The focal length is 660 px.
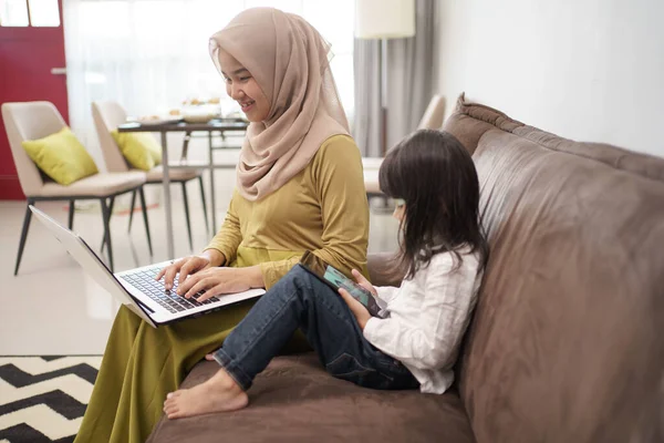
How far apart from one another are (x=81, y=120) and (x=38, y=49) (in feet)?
2.23

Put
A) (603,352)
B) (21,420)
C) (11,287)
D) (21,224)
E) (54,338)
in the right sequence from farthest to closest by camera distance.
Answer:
(21,224) → (11,287) → (54,338) → (21,420) → (603,352)

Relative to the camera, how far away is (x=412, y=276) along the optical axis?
3.95 ft

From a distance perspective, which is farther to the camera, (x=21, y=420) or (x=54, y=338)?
(x=54, y=338)

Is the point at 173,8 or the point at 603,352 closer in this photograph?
the point at 603,352

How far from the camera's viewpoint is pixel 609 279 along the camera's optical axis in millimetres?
720

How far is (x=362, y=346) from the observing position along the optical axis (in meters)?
1.22

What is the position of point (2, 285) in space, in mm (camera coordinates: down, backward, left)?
(307, -3162, 1588)

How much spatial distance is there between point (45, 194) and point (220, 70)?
201cm

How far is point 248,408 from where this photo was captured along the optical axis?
115 cm

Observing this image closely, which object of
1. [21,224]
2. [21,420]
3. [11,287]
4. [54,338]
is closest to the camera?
[21,420]

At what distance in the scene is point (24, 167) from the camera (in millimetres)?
3223

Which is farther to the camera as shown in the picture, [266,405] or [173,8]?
[173,8]

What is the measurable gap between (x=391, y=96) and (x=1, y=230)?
278 cm

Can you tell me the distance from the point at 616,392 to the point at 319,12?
4436mm

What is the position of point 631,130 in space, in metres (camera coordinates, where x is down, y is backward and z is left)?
(-0.17, -1.24, -0.56)

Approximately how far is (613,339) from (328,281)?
633 millimetres

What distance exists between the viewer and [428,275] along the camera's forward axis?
1142 millimetres

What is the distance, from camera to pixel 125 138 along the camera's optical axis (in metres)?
3.80

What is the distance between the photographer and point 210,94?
5.01m

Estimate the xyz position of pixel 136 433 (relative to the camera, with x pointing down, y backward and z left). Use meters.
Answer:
(0.42, -1.29, 0.39)

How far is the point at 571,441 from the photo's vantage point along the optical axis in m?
0.71

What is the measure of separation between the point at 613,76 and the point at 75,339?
208 cm
